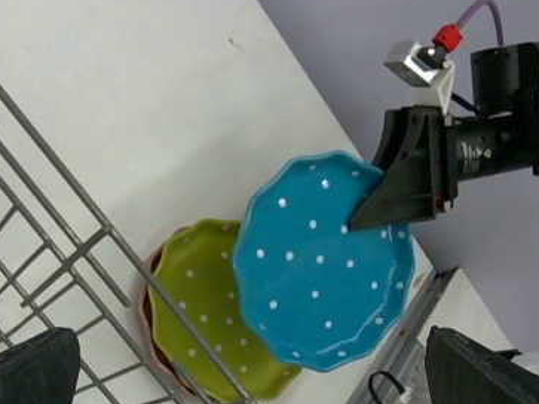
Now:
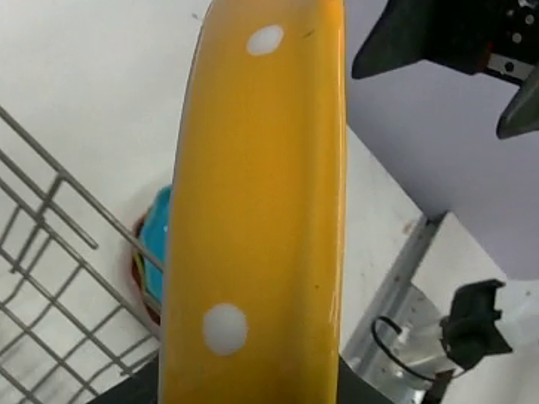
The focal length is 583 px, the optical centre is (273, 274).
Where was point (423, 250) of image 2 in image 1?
[431, 305]
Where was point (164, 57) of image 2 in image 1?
[197, 81]
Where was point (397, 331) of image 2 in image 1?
[399, 390]
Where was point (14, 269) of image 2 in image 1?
[25, 303]
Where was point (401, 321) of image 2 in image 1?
[404, 379]
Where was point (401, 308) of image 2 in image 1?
[405, 365]
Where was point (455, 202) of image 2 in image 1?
[465, 259]
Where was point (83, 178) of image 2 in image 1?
[103, 203]
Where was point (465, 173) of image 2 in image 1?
[482, 232]
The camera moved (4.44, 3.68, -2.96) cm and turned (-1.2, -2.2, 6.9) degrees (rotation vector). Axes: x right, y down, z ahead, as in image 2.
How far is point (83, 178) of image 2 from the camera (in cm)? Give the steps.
In image 1: (103, 203)
Lens distortion: small
Without the rotation = (103, 203) rotated by (1.2, 2.2, -6.9) degrees = (119, 211)
Parallax in x = 119 - 83 = 36 px
Pixels from centre = 119 - 273 = -154 px
Depth = (focal length · move right - pixels from centre · move ahead) / parallax = (583 · 4.44 - (-154) · (-2.96)) / 36 = (2588.52 - 455.84) / 36 = 2132.68 / 36 = 59.2 cm
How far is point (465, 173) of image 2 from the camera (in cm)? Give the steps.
In image 1: (482, 232)
Lens distortion: small
Without the rotation = (482, 232) rotated by (1.2, 2.2, -6.9) degrees = (501, 192)
Parallax in x = 501 - 465 = 36 px
Pixels from centre = 501 - 273 = 228 px
Depth = (focal length · move right - pixels from centre · move ahead) / parallax = (583 · 4.44 - 228 · (-2.96)) / 36 = (2588.52 - (-674.88)) / 36 = 3263.4 / 36 = 90.7 cm
